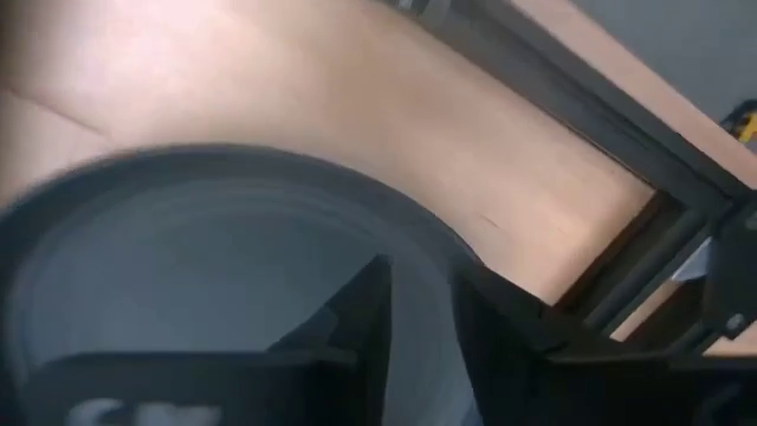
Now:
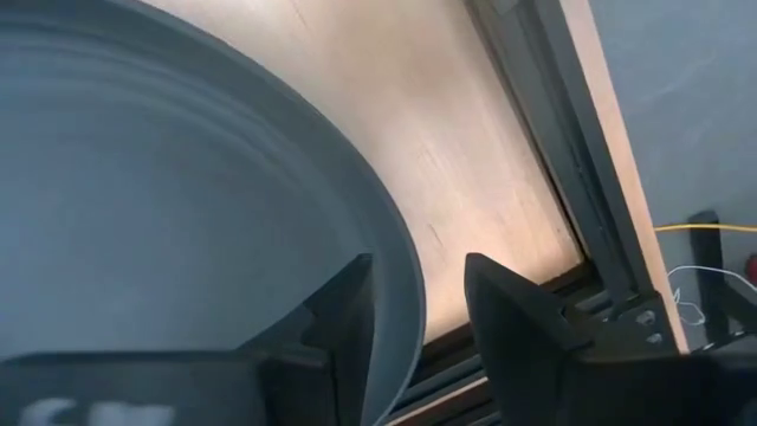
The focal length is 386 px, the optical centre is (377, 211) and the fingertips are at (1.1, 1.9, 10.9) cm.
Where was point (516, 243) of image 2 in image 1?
[578, 203]
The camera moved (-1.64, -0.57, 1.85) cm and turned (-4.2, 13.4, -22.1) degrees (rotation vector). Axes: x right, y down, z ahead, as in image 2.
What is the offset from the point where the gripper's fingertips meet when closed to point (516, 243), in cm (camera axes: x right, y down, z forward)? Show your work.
Match in image 1: (578, 203)
Lens distortion: small
With the camera's turn undone = (578, 203) rotated by (4.2, -13.4, 22.1) degrees = (470, 230)
Shift in x = 470 - 516 = -46 px
Pixels from centre = 470 - 377 = 93 px
Depth = (focal length * move right - pixels from centre * move ahead) / shift = (386 * (-1.64) - 93 * 1.85) / (-46) = (-633.04 - 172.05) / (-46) = -805.09 / (-46) = 17.5 cm
Right of the camera = (x - centre x) * depth / focal length = (516 - 377) * 17.5 / 386 = 6.3 cm
Down from the camera = (y - centre y) * depth / focal length = (243 - 211) * 17.5 / 386 = 1.5 cm
Offset = (right, down, depth) - fingertips = (6.3, 1.5, 17.5) - (1.1, 1.9, 10.9) = (5.2, -0.4, 6.6) cm
Between the fingers? no
